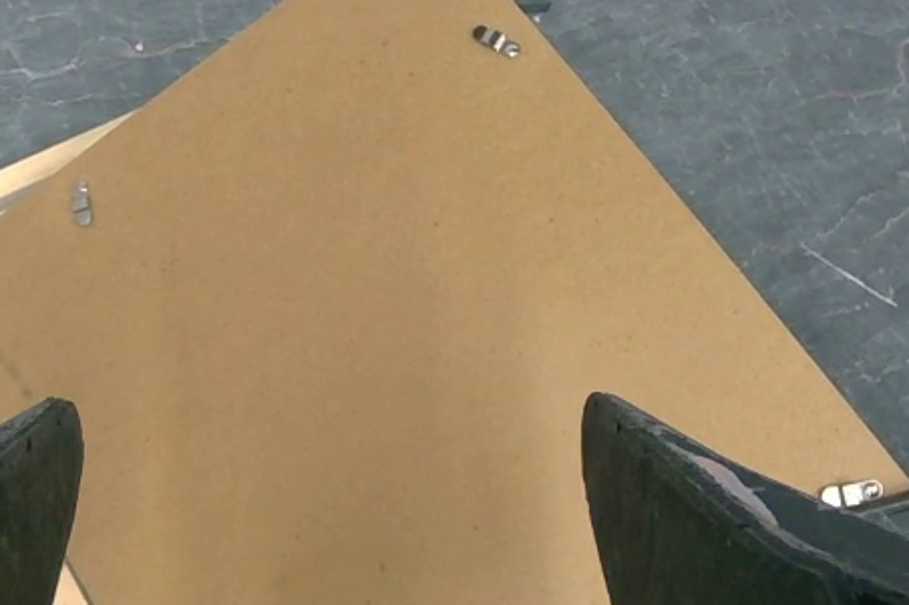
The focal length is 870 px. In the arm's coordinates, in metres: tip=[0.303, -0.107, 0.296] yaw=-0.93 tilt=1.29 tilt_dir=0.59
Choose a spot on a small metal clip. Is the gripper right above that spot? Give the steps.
Small metal clip: at (867, 487)
Going straight down, the gripper lands at: (244, 577)
Gap right in the image: about 0.229 m
Gap up in the image: about 0.024 m
Image right, in the arm's axes = (cos(yaw), sin(yaw)) = (cos(-0.93), sin(-0.93)) = (0.598, -0.802)
Image up, in the arm's axes = (-sin(yaw), cos(yaw)) = (0.802, 0.598)
Move = gap right * image right + gap up * image up = 0.229 * (0.598, -0.802) + 0.024 * (0.802, 0.598) = (0.156, -0.169) m
Goal = tip + move = (0.303, -0.107) + (0.156, -0.169) = (0.459, -0.276) m
Distance to move = sqrt(0.156^2 + (-0.169)^2) = 0.230 m
Lined up (within 0.02 m)? 0.230 >= 0.02, so no
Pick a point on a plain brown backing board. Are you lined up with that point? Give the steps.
Plain brown backing board: at (393, 256)
Going straight down, the gripper lands at: (244, 577)
Gap right in the image: about 0.056 m
Gap up in the image: about 0.129 m
Image right, in the arm's axes = (cos(yaw), sin(yaw)) = (cos(-0.93), sin(-0.93)) = (0.598, -0.802)
Image up, in the arm's axes = (-sin(yaw), cos(yaw)) = (0.802, 0.598)
Move = gap right * image right + gap up * image up = 0.056 * (0.598, -0.802) + 0.129 * (0.802, 0.598) = (0.137, 0.032) m
Goal = tip + move = (0.303, -0.107) + (0.137, 0.032) = (0.440, -0.075) m
Distance to move = sqrt(0.137^2 + 0.032^2) = 0.141 m
Lined up (within 0.02 m)? 0.141 >= 0.02, so no
